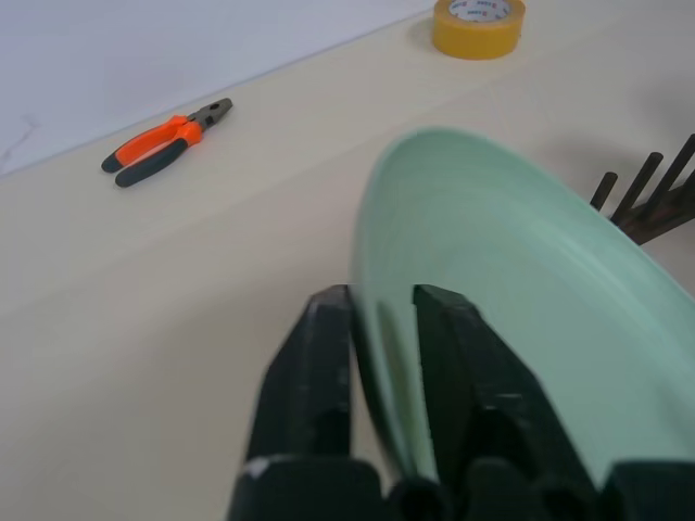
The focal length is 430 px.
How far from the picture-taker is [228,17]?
45.5 cm

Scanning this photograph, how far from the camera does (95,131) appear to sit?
0.45m

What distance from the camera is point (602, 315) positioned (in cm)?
20.4

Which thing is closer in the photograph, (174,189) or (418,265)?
(418,265)

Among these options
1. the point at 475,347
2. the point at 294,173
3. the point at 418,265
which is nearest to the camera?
the point at 475,347

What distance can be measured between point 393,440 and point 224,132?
0.42 m

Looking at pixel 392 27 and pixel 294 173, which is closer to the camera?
pixel 294 173

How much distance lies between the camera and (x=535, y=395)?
0.07 m

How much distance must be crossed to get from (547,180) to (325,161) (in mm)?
232

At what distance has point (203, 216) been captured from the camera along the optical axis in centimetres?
36.6

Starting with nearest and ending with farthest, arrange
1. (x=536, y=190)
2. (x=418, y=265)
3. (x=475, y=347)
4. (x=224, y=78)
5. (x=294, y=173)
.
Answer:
(x=475, y=347), (x=418, y=265), (x=536, y=190), (x=294, y=173), (x=224, y=78)

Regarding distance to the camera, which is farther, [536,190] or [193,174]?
[193,174]

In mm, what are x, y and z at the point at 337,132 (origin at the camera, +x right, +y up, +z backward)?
(-9, 129, -424)

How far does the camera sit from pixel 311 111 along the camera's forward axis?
45.2cm

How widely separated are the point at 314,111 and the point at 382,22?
0.20 meters

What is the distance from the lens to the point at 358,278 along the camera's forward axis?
0.10 m

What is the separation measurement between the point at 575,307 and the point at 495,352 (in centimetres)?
14.8

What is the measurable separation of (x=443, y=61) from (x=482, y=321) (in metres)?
0.49

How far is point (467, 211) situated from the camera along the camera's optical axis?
18.2 cm

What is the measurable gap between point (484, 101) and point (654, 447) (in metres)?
0.37

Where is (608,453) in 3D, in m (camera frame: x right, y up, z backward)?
(0.102, -0.074, -0.163)

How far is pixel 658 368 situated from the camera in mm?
199

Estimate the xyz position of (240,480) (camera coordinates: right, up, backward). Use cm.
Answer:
(-1.4, -2.9, -5.6)
